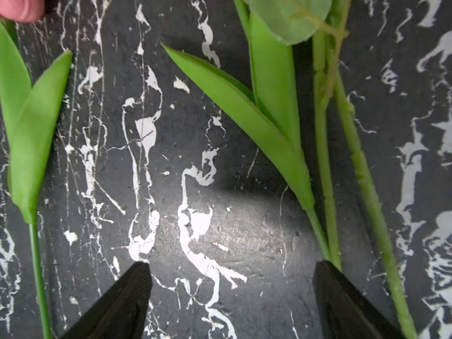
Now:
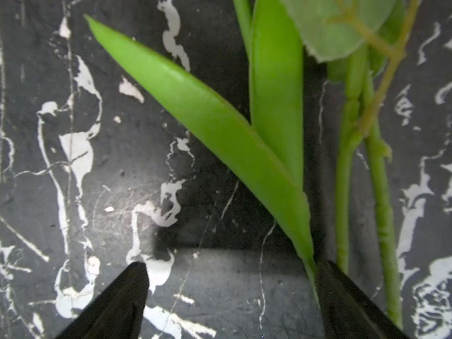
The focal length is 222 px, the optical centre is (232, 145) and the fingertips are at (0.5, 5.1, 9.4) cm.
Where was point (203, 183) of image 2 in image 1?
[233, 150]
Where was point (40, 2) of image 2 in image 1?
[126, 34]
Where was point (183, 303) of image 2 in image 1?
[220, 251]
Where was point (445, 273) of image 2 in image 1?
out of view
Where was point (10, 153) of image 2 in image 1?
[105, 135]
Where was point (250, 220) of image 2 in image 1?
[270, 178]
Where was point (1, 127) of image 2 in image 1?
[100, 118]
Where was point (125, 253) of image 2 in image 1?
[177, 208]
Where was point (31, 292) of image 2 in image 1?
[113, 239]
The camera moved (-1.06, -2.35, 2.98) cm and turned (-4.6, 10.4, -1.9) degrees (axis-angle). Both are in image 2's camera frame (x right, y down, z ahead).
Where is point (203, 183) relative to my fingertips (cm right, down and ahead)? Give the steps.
Match in image 1: (233, 150)
Lens distortion: small
Without the rotation = (233, 150) rotated by (4.6, -10.4, 1.9) degrees = (192, 131)
Shift in y = 131 - 183 = -52 px
Pixels from centre = 131 - 145 = -14 px
Depth = (focal length * move down - pixels from centre * move ahead) / shift = (222 * (-2.35) - (-14) * 2.98) / (-52) = (-521.7 - (-41.72)) / (-52) = -479.98 / (-52) = 9.2 cm
Right of the camera = (x - centre x) * depth / focal length = (203 - 232) * 9.2 / 222 = -1.2 cm
Down from the camera = (y - centre y) * depth / focal length = (183 - 145) * 9.2 / 222 = 1.6 cm
Offset = (right, down, depth) - fingertips = (-1.2, 1.6, 9.2) - (0.5, 5.1, 9.4) = (-1.7, -3.5, -0.2) cm
If I closed now, would that point be between the fingertips? no
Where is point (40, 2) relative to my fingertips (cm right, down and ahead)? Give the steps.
Match in image 1: (126, 34)
Lens distortion: small
Without the rotation = (126, 34) rotated by (4.6, -10.4, 1.9) degrees = (69, -9)
Shift in x = 69 - 40 = 29 px
Pixels from centre = 69 - 232 = -163 px
Depth = (focal length * move right - pixels from centre * move ahead) / shift = (222 * (-1.06) - (-163) * 2.98) / 29 = (-235.32 - (-485.74)) / 29 = 250.42 / 29 = 8.6 cm
Right of the camera ~ -7.4 cm
Down from the camera ~ -5.2 cm
Offset = (right, down, depth) - fingertips = (-7.4, -5.2, 8.6) - (0.5, 5.1, 9.4) = (-7.9, -10.3, -0.8) cm
If I closed now, would that point be between the fingertips? no
